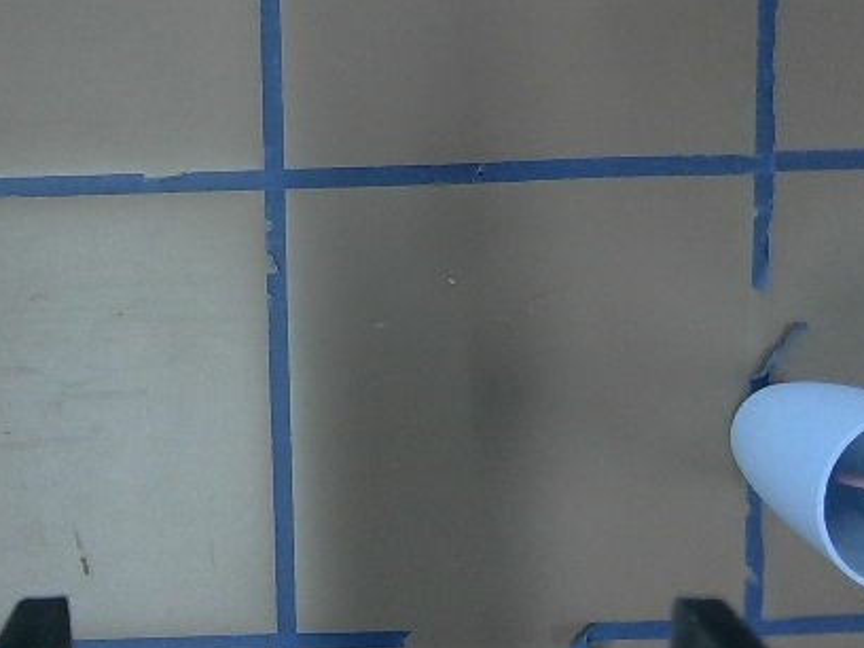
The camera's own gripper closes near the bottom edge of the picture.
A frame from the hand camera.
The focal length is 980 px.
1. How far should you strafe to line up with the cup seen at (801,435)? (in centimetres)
Right 20.6 cm.
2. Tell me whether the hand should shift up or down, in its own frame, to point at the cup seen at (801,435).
Down.
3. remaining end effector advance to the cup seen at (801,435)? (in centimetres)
26.0 cm.
